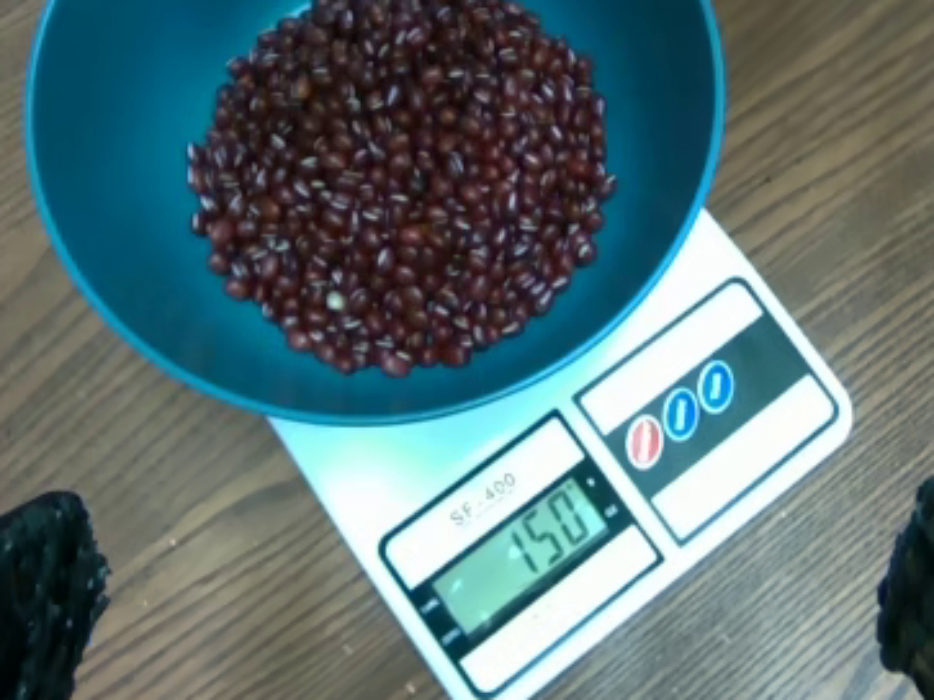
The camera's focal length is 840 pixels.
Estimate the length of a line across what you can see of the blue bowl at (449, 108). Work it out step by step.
Real size ≈ 16.5 cm
Edges: (40, 206), (719, 44)
Size in pixels = sqrt((719 - 40)^2 + (206 - 44)^2) = 698 px
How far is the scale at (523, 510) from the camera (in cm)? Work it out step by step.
Real size ≈ 15.3 cm
Edges: (370, 579), (779, 307)
Size in pixels = sqrt((779 - 370)^2 + (579 - 307)^2) = 491 px
Depth = focal length * real size / size in pixels = 840 * 15.3 / 491 = 26.2 cm
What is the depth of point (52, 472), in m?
0.273
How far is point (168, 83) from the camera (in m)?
0.247
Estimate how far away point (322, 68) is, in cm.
25.6
